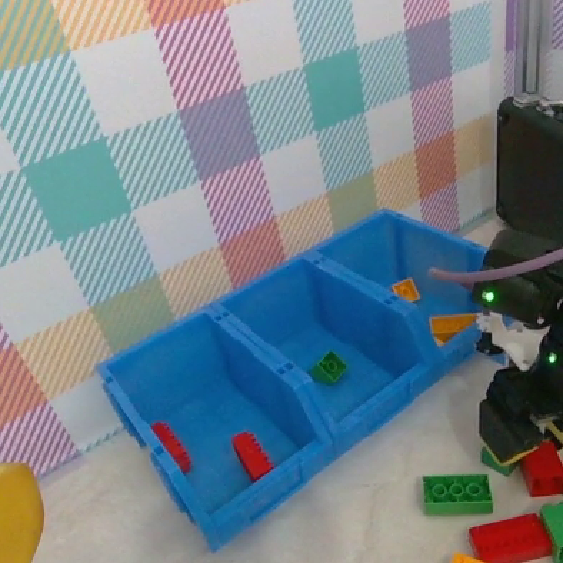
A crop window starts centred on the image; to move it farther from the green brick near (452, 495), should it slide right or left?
left
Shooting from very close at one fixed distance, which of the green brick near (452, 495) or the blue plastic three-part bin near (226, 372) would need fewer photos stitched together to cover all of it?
the green brick
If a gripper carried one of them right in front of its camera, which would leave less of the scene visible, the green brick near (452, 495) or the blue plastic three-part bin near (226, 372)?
the blue plastic three-part bin
